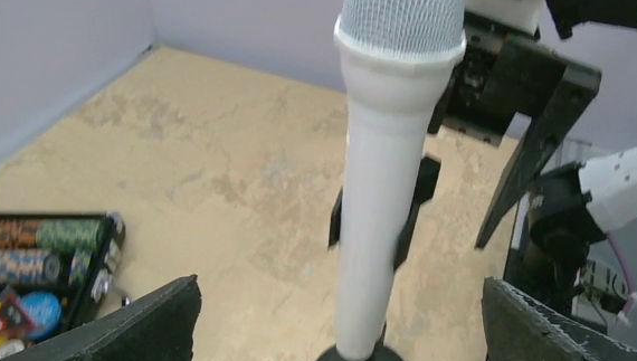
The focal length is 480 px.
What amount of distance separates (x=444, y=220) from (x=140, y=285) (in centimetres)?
38.8

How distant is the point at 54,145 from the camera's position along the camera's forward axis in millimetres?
752

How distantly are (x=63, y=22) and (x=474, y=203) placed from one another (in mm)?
683

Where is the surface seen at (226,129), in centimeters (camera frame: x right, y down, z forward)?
(-14.2, -8.0, 78.0)

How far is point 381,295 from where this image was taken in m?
0.260

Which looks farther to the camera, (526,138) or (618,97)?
(618,97)

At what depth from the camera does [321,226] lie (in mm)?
632

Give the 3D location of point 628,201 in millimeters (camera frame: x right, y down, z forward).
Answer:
(297, 20, 430)

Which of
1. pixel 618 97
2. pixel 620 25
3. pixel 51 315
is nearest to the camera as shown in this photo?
pixel 620 25

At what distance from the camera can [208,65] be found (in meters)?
0.916

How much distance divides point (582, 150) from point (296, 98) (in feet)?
1.575

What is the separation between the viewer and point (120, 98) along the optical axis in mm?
840

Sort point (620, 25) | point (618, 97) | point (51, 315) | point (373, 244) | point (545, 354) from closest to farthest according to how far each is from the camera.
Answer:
point (545, 354)
point (373, 244)
point (620, 25)
point (51, 315)
point (618, 97)

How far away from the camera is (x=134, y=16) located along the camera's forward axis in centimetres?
92.3

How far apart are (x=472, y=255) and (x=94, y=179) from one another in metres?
0.527

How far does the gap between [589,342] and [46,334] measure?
0.558 metres

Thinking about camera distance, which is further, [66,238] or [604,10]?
[66,238]

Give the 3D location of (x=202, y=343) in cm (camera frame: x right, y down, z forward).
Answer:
(-12.2, 17.4, 51.6)

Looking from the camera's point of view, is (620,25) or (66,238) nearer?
(620,25)

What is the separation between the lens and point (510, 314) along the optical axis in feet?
0.375

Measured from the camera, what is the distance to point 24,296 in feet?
1.803

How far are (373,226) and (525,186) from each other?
0.430ft

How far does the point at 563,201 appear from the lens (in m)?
0.463
